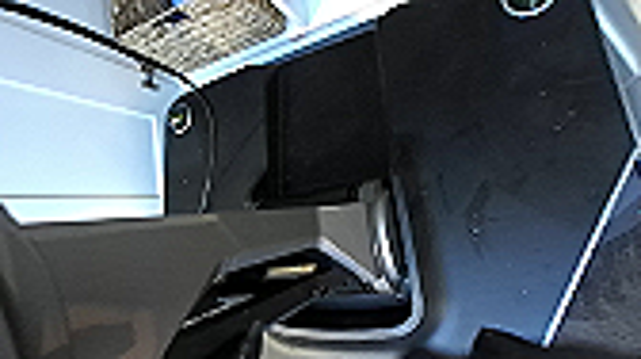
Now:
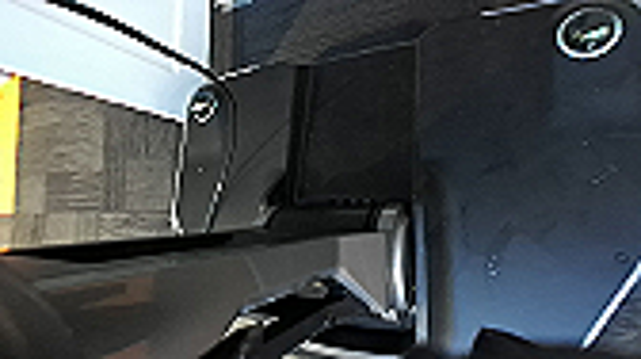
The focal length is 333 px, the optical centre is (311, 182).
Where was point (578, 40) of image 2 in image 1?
[520, 1]
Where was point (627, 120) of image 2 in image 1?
[577, 66]
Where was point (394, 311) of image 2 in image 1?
[386, 279]
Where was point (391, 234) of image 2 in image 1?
[371, 204]
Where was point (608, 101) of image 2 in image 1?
[557, 52]
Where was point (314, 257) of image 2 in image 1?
[291, 226]
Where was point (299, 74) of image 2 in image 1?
[268, 74]
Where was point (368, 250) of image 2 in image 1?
[349, 219]
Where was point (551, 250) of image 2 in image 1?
[527, 200]
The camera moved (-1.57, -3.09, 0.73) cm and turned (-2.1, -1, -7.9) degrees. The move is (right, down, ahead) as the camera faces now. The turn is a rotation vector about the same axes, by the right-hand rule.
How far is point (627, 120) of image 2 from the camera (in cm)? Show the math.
Same point in image 1: (577, 66)
Lens distortion: small
With the camera's turn undone = (577, 66) rotated by (2.1, 1, 7.9) degrees = (605, 90)
Disparity in y = 90 - 120 = -30 px
Pixels from centre = 90 - 182 = -92 px
Depth = (focal length × move down - pixels from centre × move ahead) / disparity = (333 × (-3.09) - (-92) × 0.73) / (-30) = (-1028.97 - (-67.16)) / (-30) = -961.81 / (-30) = 32.1 cm
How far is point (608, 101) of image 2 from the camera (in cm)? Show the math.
Same point in image 1: (557, 52)
Lens distortion: small
With the camera's turn undone = (557, 52) rotated by (2.1, 1, 7.9) degrees = (586, 73)
Disparity in y = 73 - 101 = -28 px
Pixels from centre = 73 - 182 = -109 px
Depth = (focal length × move down - pixels from centre × move ahead) / disparity = (333 × (-3.09) - (-109) × 0.73) / (-28) = (-1028.97 - (-79.57)) / (-28) = -949.4 / (-28) = 33.9 cm
